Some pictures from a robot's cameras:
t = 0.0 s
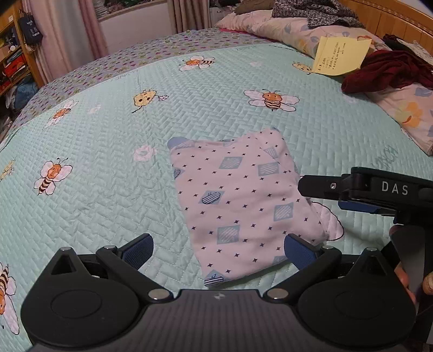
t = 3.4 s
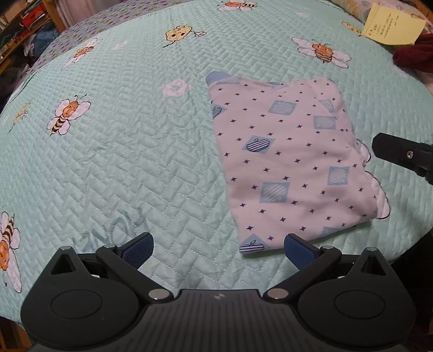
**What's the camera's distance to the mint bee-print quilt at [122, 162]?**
approx. 259 mm

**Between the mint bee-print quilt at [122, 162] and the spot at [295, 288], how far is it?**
approx. 266 mm

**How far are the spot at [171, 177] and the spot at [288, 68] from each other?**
approx. 288 mm

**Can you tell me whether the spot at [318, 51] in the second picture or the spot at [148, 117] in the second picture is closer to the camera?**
the spot at [148, 117] in the second picture

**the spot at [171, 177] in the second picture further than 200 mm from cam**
yes

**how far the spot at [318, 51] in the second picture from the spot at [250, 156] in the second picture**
approx. 354 mm

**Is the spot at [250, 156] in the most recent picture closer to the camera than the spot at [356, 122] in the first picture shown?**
yes

